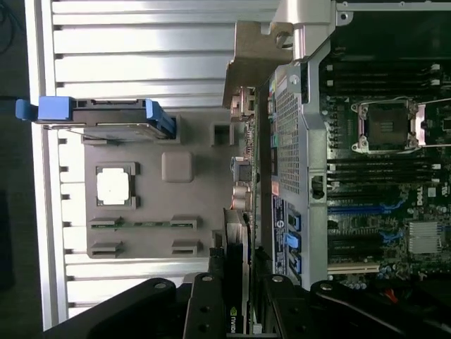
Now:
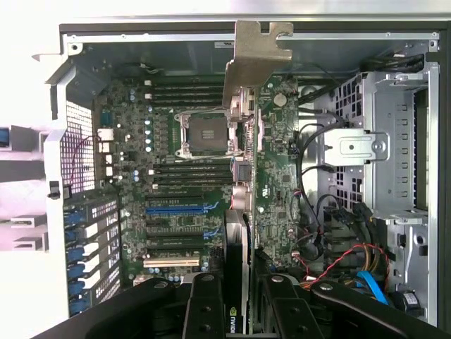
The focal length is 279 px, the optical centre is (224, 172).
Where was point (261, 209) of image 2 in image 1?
[443, 209]
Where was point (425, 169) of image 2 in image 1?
out of view
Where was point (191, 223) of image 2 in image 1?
[365, 225]
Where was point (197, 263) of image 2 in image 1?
[375, 270]
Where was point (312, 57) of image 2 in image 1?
out of view
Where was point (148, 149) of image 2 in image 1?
hidden
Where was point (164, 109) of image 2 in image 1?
[339, 98]
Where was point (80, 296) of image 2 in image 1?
hidden
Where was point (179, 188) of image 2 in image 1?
[353, 187]
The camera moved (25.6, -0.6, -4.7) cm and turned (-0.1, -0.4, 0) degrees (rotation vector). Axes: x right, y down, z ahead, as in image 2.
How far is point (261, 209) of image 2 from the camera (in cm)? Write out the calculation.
Same point in image 1: (443, 209)
Lens distortion: small
With the camera's turn undone = (443, 209) rotated by (0.1, 0.4, 0) degrees = (446, 209)
Disparity in x = 446 - 261 = 185 px
Pixels from centre = 446 - 224 = 222 px
Depth = (focal length * move right - pixels from centre * move ahead) / disparity = (279 * 25.6 - 222 * (-4.7)) / 185 = (7142.4 - (-1043.4)) / 185 = 8185.8 / 185 = 44.2 cm
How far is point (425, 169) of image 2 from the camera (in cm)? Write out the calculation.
Same point in image 1: out of view, so can't triangulate
Depth ≈ 36.0 cm
